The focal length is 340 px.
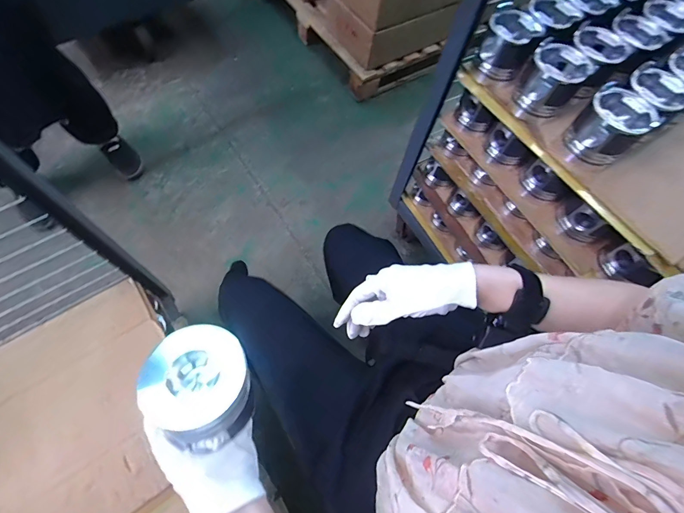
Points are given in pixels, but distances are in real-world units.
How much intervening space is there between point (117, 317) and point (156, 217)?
0.615 m

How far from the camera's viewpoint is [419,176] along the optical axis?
1038mm

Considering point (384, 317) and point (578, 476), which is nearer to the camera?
point (578, 476)

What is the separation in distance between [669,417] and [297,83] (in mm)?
1673

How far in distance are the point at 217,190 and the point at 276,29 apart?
86.9 cm

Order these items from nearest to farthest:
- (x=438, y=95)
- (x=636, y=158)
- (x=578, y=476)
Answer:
(x=578, y=476) < (x=636, y=158) < (x=438, y=95)

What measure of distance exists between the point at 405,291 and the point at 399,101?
1531 mm

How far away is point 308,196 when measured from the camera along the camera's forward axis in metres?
1.357

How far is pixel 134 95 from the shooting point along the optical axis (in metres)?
1.534

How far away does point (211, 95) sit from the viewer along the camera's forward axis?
1.505 metres

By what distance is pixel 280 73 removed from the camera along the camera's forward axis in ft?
5.016

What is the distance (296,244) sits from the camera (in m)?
1.238

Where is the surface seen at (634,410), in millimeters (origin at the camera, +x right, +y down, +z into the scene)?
(165, 87, 206)

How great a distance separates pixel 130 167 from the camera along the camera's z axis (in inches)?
51.43

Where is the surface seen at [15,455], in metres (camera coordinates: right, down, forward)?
(-0.641, 0.388, 0.651)

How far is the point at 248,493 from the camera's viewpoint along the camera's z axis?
0.334m

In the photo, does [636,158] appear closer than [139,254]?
Yes

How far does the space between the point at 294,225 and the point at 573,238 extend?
2.831ft

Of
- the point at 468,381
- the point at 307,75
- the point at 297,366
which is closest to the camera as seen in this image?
the point at 468,381

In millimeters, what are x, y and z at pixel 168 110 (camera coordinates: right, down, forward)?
(-762, -640, 1446)

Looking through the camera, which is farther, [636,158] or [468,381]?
[636,158]

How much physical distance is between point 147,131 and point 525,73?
142.5 cm

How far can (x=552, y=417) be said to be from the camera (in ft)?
0.717
